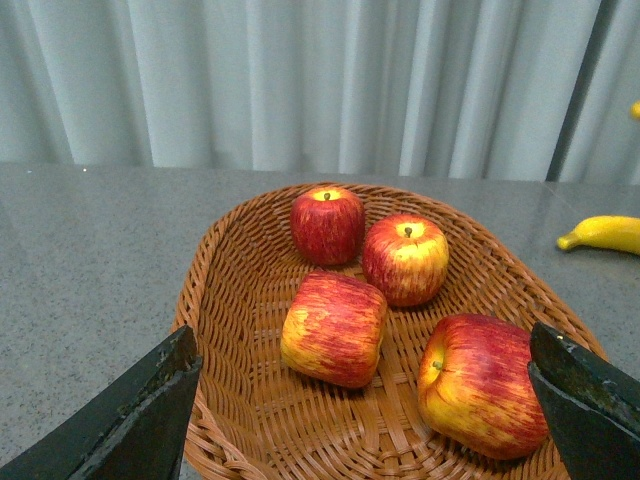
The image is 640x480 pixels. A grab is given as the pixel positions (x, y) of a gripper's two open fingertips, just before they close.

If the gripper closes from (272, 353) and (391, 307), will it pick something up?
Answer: Yes

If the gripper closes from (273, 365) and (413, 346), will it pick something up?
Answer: No

